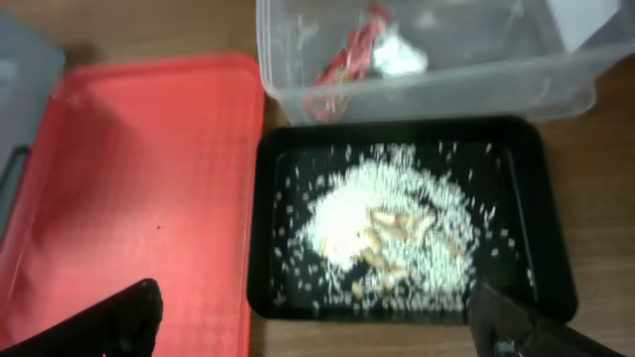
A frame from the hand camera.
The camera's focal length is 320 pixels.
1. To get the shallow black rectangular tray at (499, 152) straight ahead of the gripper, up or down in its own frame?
Down
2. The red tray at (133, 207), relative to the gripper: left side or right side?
Left
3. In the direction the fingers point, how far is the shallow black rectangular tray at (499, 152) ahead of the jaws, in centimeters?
24.0 cm
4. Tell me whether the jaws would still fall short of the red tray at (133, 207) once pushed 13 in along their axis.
No
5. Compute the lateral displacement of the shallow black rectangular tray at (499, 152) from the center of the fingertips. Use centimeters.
Right by 18.9 cm
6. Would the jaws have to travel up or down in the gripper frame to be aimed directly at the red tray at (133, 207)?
Down
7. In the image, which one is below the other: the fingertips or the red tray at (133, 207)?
The fingertips
